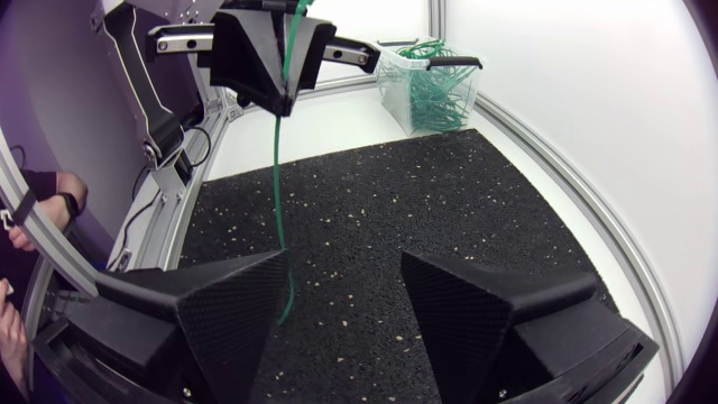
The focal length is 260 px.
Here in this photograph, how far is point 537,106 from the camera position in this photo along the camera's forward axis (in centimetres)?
42.1

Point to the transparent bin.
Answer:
[432, 77]

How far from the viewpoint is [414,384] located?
185mm

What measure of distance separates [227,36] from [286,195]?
12.07 inches

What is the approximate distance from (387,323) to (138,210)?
563 millimetres

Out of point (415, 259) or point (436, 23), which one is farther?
point (436, 23)

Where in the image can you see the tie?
(277,178)

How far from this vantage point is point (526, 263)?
0.26 metres

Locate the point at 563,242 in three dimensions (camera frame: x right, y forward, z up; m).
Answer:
(0.313, 0.267, -0.078)

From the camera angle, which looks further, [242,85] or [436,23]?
[436,23]

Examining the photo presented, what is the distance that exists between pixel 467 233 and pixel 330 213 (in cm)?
19.3

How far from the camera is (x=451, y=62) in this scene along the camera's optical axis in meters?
0.37

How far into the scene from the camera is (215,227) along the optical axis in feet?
1.20

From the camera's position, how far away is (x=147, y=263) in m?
0.29

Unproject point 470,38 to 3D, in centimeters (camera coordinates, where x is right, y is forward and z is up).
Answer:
(34.5, 56.9, 42.5)

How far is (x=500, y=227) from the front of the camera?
1.013ft

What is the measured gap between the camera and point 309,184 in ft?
1.37

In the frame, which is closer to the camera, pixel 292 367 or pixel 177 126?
pixel 292 367

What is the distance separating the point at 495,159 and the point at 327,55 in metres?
0.39
